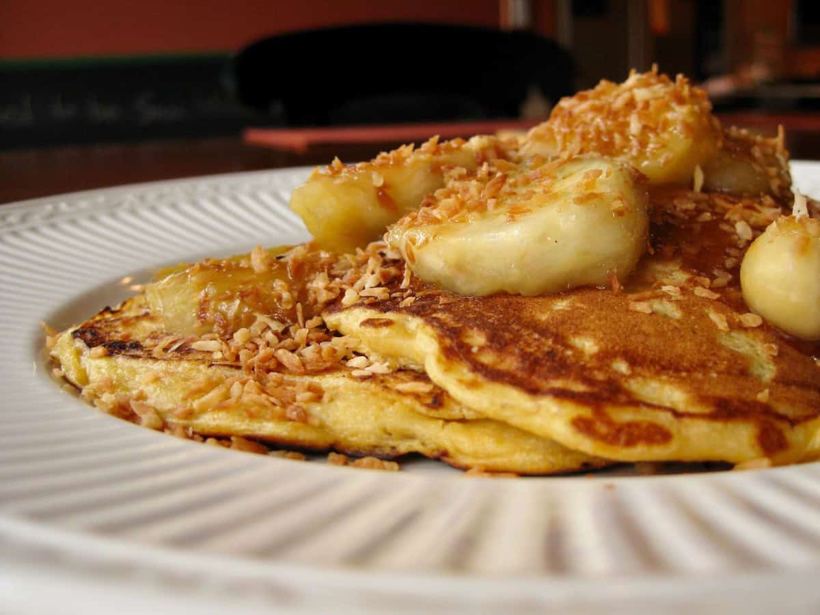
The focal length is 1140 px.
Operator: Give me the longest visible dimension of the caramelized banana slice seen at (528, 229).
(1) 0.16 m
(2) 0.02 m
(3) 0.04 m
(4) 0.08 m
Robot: (3) 0.04 m
